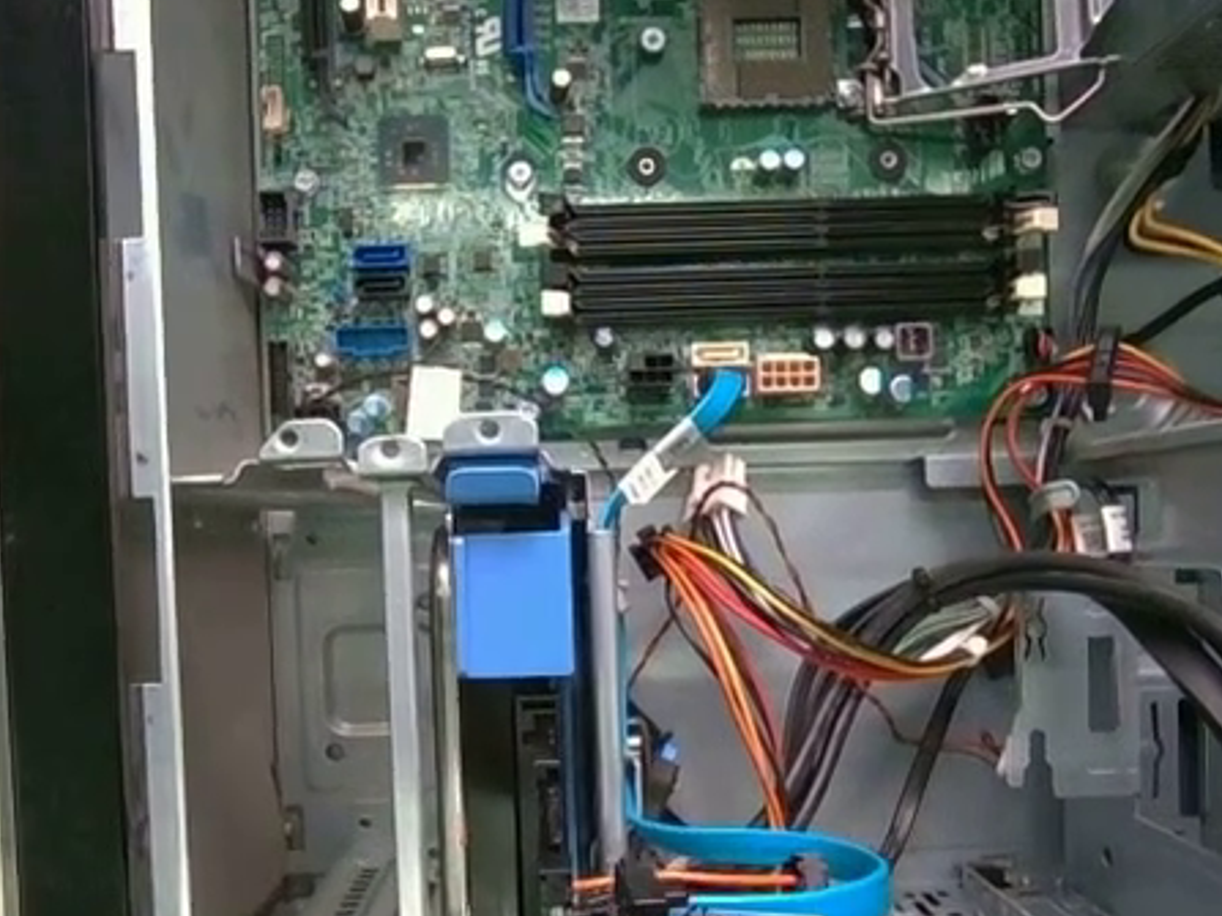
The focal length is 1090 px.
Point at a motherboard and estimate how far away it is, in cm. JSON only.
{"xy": [580, 170], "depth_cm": 34.0}
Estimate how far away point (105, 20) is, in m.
0.185
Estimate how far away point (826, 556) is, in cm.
35.6
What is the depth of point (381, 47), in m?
0.340
